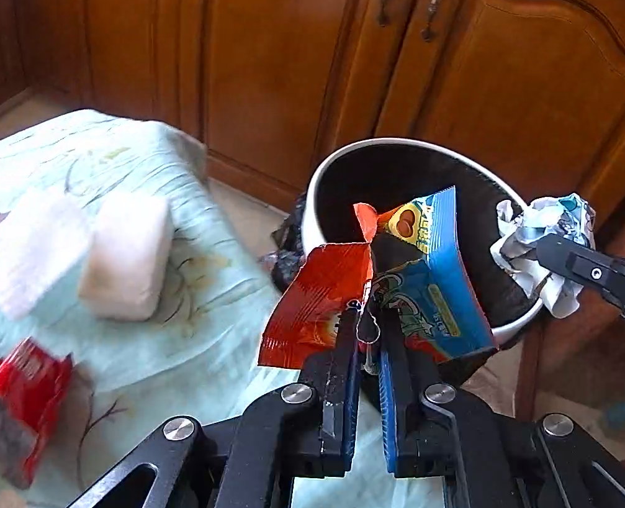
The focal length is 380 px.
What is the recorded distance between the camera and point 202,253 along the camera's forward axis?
25.5 cm

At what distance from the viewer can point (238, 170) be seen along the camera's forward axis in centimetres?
87.0

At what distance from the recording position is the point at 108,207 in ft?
0.758

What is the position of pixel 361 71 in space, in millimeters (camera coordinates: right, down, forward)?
(74, -296, 571)

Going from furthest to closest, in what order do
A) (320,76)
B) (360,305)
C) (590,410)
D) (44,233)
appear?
(590,410) > (320,76) > (44,233) > (360,305)

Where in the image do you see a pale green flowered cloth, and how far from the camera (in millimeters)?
(148, 337), 214 millimeters

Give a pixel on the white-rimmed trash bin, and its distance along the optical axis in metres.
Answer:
(321, 182), 0.283 metres

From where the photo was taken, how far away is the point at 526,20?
0.398 m

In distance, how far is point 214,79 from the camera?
0.716 m

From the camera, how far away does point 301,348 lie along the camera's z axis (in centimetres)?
12.5

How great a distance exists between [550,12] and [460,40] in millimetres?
146

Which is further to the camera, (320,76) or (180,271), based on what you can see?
(320,76)

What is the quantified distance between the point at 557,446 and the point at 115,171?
13.29 inches

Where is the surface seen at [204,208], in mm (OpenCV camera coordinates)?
(-83, -33, 284)

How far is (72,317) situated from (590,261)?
0.977 feet

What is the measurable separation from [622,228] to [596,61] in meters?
0.352

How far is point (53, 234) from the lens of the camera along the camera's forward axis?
19.2 centimetres

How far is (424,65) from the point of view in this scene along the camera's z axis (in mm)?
519

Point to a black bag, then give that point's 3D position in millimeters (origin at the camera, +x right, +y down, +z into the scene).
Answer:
(287, 250), at (-19, -3, 293)

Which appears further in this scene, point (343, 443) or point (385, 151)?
point (385, 151)
